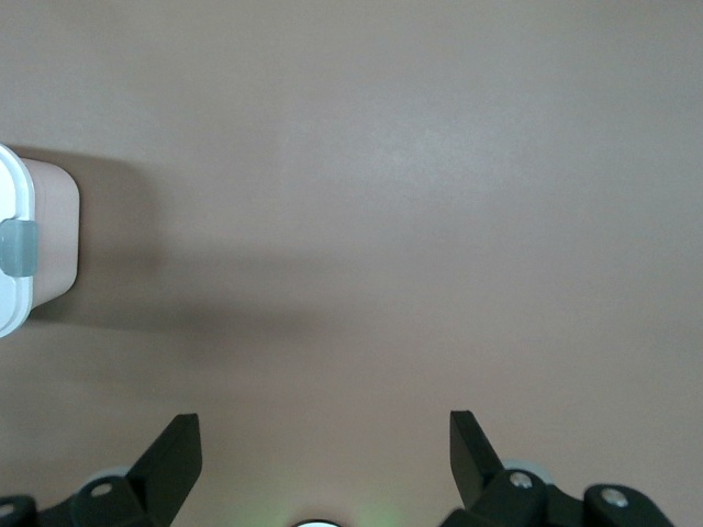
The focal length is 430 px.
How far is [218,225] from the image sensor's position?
2.049 ft

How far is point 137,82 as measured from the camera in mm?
593

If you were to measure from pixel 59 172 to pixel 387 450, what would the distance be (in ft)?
2.06

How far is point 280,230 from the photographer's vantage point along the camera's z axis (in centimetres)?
62.6

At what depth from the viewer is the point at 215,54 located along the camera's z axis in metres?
0.59

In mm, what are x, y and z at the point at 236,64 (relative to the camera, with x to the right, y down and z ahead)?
(-164, -281, 589)

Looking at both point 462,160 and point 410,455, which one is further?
point 410,455

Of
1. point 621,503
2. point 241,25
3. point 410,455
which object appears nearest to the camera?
point 621,503

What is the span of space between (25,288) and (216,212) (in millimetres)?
247

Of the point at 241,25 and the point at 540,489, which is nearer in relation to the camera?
the point at 540,489

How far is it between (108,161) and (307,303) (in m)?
0.35

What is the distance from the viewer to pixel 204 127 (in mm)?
603

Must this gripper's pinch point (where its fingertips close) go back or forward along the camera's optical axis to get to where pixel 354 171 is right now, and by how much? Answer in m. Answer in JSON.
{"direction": "forward", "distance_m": 0.449}

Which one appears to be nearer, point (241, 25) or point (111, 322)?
point (241, 25)

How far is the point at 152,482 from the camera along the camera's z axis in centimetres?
11.5

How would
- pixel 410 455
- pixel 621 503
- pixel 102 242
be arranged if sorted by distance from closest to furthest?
pixel 621 503 < pixel 102 242 < pixel 410 455

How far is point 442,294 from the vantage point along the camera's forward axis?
2.104 feet

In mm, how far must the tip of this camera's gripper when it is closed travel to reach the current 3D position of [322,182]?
487

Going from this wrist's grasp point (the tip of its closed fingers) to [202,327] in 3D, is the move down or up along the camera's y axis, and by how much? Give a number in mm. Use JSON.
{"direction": "down", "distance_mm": 35}

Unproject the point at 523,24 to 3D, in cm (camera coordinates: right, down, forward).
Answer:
(23.2, -33.2, 58.0)

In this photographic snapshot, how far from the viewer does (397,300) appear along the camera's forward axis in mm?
643

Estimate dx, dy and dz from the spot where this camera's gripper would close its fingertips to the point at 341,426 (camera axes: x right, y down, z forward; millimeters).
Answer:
(-11, 197, 513)

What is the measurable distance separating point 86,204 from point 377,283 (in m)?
0.44

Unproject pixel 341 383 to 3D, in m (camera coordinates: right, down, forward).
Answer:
(-0.021, 0.184, 0.665)

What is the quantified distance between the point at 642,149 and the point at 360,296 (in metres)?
0.46

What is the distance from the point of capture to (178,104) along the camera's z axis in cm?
59.8

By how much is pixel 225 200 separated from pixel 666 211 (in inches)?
25.47
